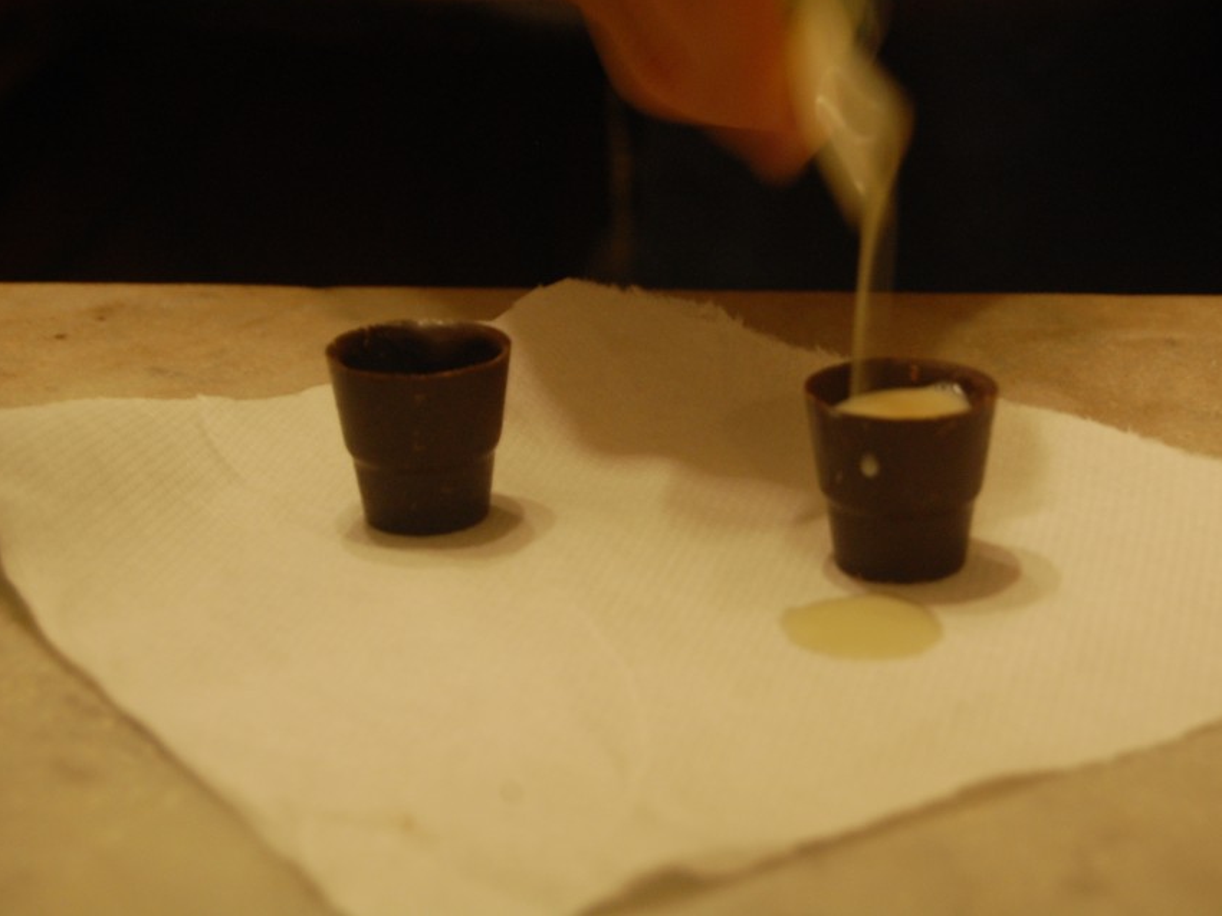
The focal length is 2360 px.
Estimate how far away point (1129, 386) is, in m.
0.468
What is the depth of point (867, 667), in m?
0.352
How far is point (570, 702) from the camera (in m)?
0.340
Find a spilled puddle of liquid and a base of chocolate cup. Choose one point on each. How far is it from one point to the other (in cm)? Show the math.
Spilled puddle of liquid: at (861, 627), depth ≈ 36.6 cm
Base of chocolate cup: at (900, 544), depth ≈ 37.9 cm
Offset across the image ≈ 1.4 cm
Depth offset = 37.9 − 36.6 = 1.3 cm
Total distance = √(offset across the image² + depth offset²) = √(1.4² + 1.3²) = 1.9 cm
